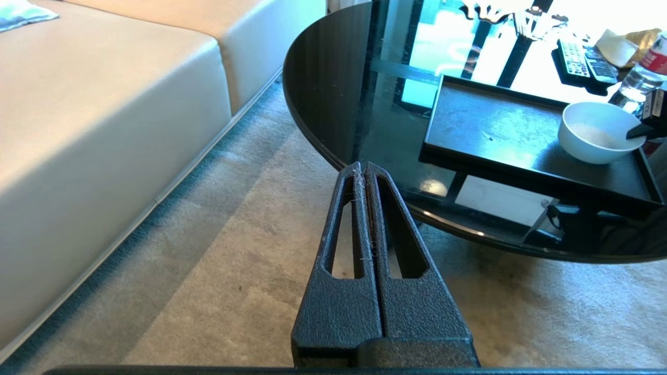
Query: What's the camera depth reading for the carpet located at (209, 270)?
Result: The carpet located at (209, 270) sits about 87.8 cm away.
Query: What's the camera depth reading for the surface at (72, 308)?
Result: The surface at (72, 308) sits about 79.1 cm away.
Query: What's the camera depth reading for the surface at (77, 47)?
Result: The surface at (77, 47) sits about 78.1 cm away.
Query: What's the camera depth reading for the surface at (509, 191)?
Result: The surface at (509, 191) sits about 51.8 cm away.
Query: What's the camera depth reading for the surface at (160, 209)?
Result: The surface at (160, 209) sits about 101.2 cm away.
